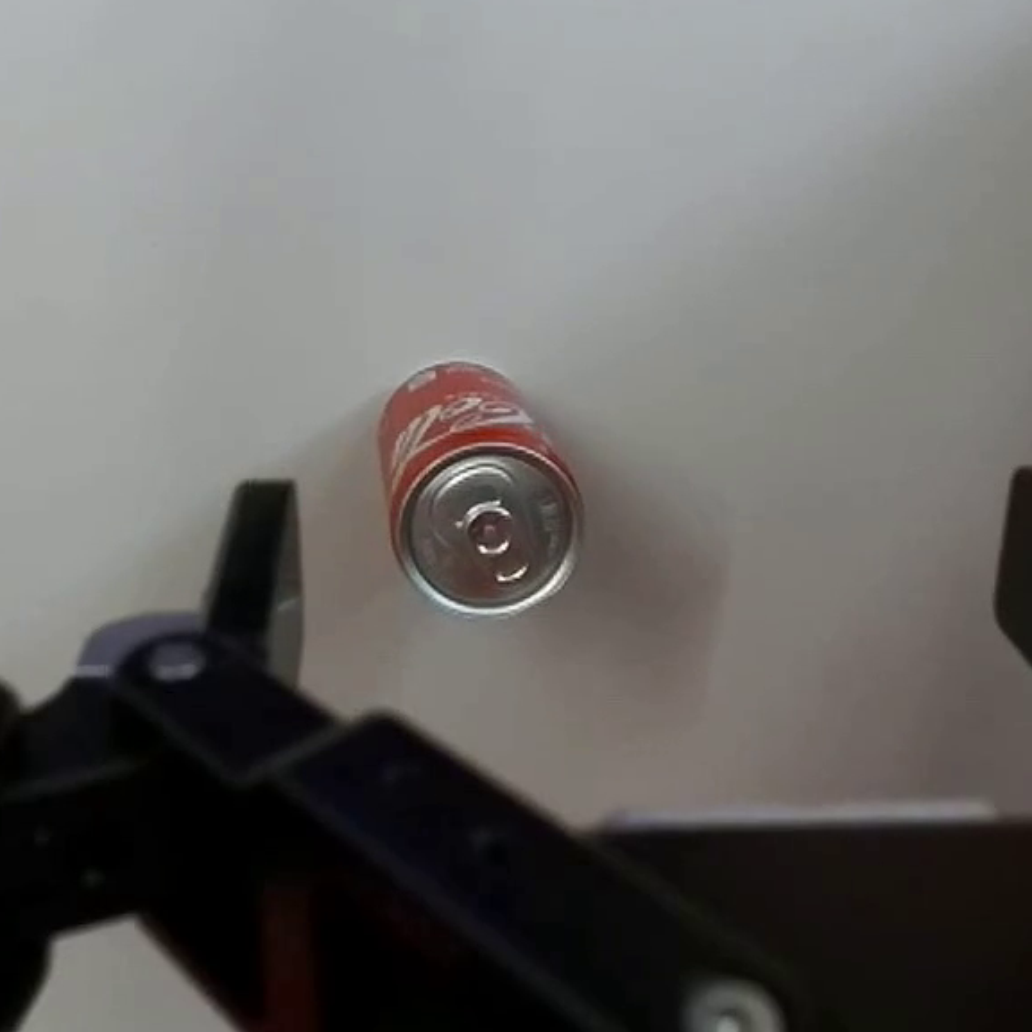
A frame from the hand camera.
Guess how far the can is from the lens. Reply in plain English.
37.7 centimeters, roughly.
Can I get the width of the can? Reply in plain English.
5.3 centimeters
